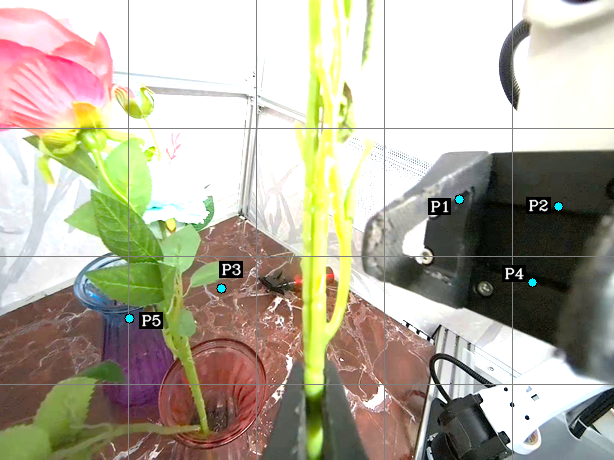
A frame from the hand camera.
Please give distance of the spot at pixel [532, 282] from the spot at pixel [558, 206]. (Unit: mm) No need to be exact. Around 29 mm.
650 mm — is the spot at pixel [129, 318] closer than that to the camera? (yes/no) Yes.
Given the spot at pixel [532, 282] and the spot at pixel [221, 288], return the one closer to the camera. The spot at pixel [532, 282], it seems.
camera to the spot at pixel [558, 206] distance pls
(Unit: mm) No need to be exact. Depth: 93 mm.
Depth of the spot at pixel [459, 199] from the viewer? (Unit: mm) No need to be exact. Somewhere near 109 mm.
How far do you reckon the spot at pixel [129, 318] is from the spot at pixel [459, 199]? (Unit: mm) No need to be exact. Approximately 382 mm.
